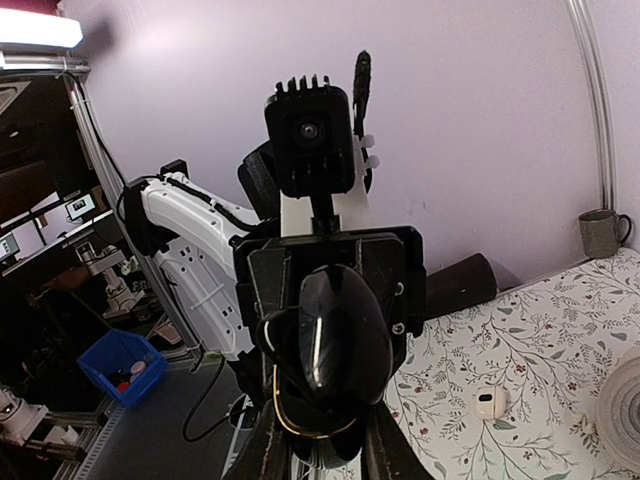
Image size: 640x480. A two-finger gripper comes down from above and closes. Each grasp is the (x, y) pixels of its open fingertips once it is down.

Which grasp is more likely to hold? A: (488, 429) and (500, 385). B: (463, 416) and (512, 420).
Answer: A

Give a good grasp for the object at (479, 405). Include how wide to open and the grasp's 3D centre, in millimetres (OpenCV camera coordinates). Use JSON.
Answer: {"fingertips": [[466, 407], [512, 403]], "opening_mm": 67, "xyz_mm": [234, 234, 398]}

